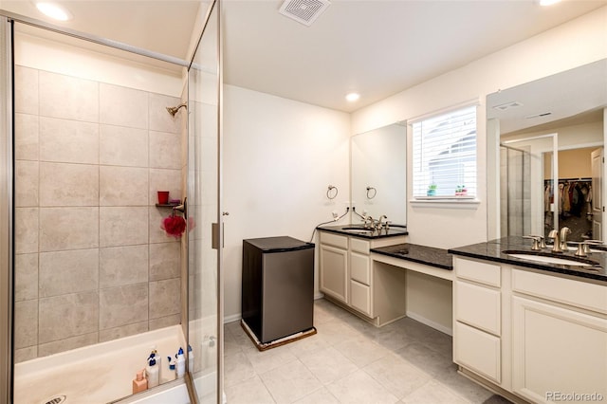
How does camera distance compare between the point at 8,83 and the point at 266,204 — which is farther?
the point at 266,204

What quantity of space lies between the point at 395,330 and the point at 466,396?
85 centimetres

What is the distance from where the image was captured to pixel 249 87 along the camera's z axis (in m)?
2.66

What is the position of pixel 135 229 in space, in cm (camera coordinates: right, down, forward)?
(-149, 25, 213)

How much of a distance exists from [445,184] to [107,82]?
10.4 feet

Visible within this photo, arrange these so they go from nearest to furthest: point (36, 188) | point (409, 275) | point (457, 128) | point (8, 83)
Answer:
1. point (8, 83)
2. point (36, 188)
3. point (457, 128)
4. point (409, 275)

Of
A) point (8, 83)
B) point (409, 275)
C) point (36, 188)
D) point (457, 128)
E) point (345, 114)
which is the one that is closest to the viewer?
point (8, 83)

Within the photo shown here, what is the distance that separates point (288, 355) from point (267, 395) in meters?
0.44

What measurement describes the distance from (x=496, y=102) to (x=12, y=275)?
3.62 meters

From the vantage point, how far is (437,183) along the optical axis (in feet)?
7.93

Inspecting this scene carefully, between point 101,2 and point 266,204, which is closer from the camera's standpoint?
point 101,2

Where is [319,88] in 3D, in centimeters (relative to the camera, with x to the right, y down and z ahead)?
(17, -126, 269)

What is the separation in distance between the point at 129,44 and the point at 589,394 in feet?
12.2

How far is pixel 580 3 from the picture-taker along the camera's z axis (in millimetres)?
1460

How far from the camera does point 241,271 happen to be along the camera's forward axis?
2.62 meters

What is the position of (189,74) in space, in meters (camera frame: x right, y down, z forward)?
(-0.88, -0.99, 1.86)

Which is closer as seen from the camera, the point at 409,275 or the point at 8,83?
the point at 8,83

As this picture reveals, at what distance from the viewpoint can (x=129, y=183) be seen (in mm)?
2105

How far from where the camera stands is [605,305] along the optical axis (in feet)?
3.70

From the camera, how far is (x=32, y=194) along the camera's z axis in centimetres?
178

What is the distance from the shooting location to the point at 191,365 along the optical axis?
163 cm

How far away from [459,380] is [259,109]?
3.01m

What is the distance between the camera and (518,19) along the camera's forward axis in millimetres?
1597
